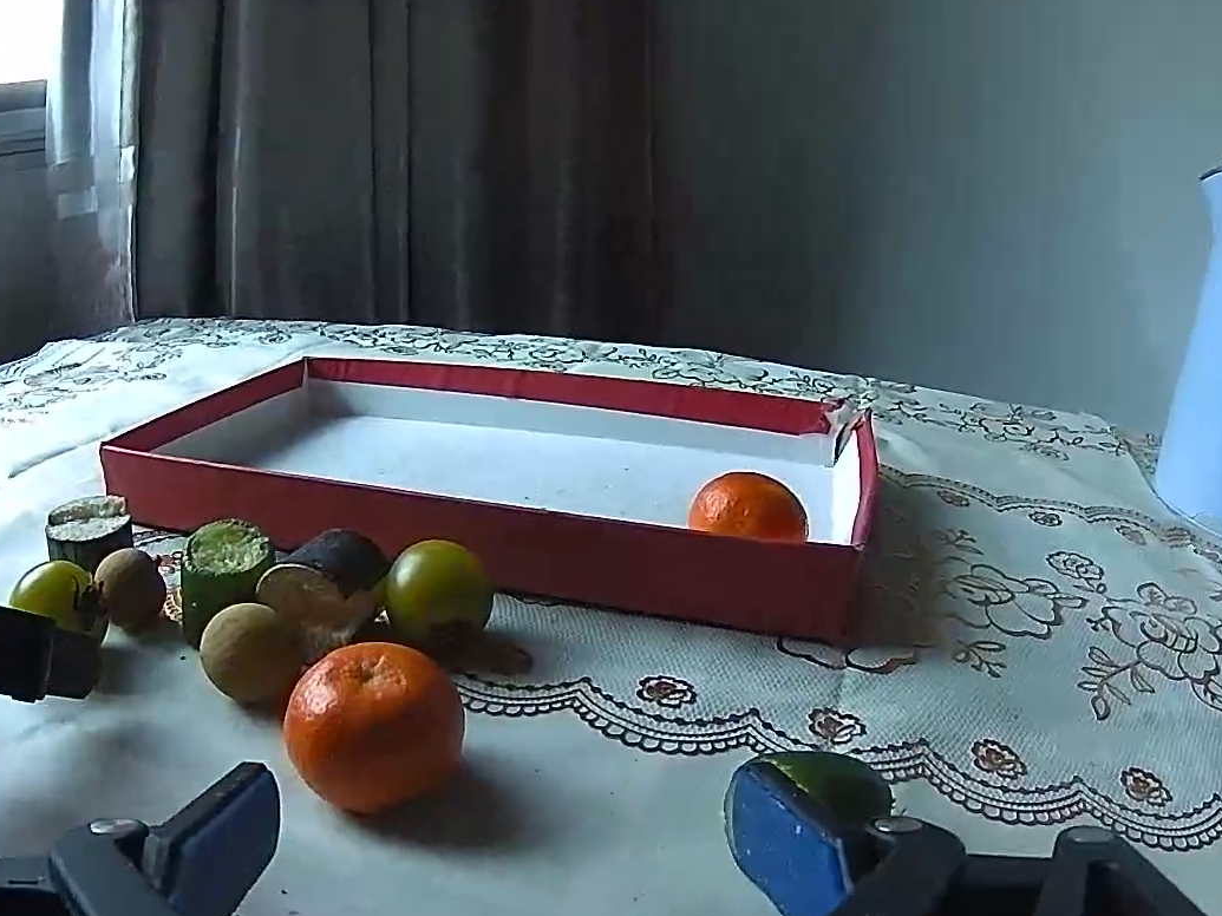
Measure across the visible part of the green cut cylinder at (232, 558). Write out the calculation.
Physical size ≈ 3.5 cm
Opposite edges: (179, 599), (264, 535)
Size in the image = sqrt((264 - 179)^2 + (599 - 535)^2) = 106 px
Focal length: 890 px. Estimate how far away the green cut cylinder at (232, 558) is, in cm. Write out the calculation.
Depth = focal length * physical size / size in the image = 890 * 3.5 / 106 = 29.4 cm
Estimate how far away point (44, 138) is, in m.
0.862
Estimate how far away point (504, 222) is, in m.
1.223
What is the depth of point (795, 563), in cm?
27.4
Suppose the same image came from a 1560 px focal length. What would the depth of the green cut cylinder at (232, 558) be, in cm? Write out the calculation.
Depth = focal length * physical size / size in the image = 1560 * 3.5 / 106 = 51.5 cm
